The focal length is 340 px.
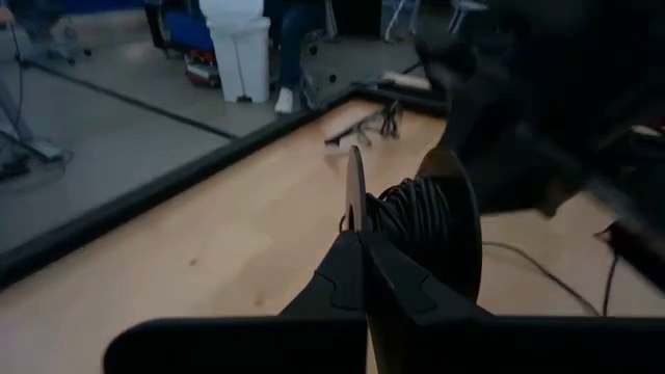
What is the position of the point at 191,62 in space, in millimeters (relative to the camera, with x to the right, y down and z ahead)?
(-1311, -1166, 3067)

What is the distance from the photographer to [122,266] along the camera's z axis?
0.268 metres

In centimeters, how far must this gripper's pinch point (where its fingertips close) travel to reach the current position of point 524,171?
9.4

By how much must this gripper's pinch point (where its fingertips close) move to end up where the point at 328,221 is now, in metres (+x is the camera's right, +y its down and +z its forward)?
(-0.016, 0.011, 0.211)

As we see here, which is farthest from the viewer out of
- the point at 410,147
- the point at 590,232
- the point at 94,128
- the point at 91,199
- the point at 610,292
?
the point at 94,128

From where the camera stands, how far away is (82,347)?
0.212 meters

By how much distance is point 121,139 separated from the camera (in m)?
2.137

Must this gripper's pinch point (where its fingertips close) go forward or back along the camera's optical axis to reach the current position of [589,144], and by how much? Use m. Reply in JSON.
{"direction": "forward", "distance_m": 0.037}

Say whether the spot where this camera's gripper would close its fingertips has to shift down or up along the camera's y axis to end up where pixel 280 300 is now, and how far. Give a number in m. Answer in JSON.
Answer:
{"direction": "down", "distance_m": 0.062}

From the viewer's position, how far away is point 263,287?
0.839 feet

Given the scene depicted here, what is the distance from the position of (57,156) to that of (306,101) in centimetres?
208.6

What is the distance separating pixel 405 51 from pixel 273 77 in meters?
1.653

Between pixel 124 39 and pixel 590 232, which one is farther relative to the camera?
pixel 124 39

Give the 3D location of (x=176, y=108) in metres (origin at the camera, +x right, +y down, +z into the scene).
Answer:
(-1.221, -0.626, 2.576)

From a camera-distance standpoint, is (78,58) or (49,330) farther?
(78,58)

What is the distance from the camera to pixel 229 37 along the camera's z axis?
2.393 meters

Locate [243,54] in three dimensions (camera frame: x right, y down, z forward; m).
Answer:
(-0.668, -0.994, 2.460)

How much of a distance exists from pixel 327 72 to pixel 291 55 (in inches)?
22.62

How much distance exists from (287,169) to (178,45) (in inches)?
129.94

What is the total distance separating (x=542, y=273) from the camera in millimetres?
272

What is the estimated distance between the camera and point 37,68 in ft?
10.888

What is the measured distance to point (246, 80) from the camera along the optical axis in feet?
8.531

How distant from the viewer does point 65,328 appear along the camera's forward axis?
8.78 inches

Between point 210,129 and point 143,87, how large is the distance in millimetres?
1176

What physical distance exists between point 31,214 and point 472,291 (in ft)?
6.577

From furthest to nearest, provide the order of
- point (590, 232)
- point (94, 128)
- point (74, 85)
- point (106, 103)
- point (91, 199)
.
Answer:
point (74, 85) → point (106, 103) → point (94, 128) → point (91, 199) → point (590, 232)

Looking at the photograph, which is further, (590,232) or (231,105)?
(231,105)
